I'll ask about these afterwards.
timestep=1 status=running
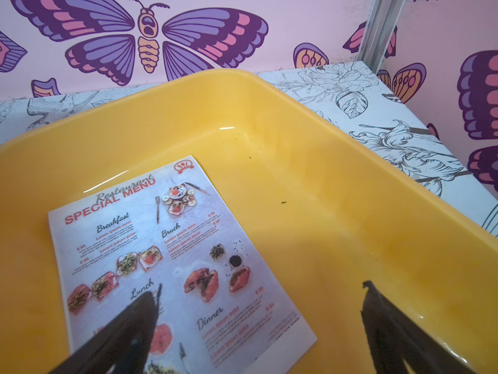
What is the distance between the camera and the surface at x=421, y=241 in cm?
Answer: 13.7
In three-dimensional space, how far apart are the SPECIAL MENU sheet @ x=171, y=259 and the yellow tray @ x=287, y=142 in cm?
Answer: 14.9
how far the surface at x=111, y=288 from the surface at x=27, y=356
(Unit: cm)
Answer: 4.9
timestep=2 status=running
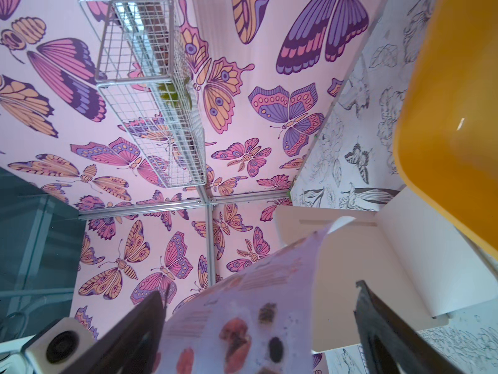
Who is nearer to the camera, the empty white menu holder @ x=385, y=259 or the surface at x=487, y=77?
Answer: surface at x=487, y=77
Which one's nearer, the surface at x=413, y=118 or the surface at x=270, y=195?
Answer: surface at x=413, y=118
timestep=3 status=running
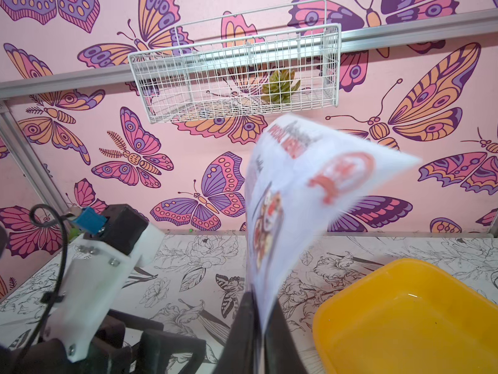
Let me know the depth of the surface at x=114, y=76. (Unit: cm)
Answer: 44.3
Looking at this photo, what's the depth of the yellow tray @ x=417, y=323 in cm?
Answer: 33.4
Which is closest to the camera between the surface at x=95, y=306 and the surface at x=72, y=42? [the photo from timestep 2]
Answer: surface at x=72, y=42
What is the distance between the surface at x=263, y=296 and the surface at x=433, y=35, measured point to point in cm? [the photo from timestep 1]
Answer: 38.2
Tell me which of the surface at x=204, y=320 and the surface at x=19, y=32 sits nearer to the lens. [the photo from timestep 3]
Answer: surface at x=204, y=320
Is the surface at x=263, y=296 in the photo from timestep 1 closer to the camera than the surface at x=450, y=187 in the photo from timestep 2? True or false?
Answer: true
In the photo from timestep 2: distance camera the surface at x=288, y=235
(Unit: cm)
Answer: 28.3
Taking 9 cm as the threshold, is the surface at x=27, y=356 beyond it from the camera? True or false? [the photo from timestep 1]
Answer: true
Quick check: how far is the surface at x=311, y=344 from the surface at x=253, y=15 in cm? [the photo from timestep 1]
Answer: 41.8
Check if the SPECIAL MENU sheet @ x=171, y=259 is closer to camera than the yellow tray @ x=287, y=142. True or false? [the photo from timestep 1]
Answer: true
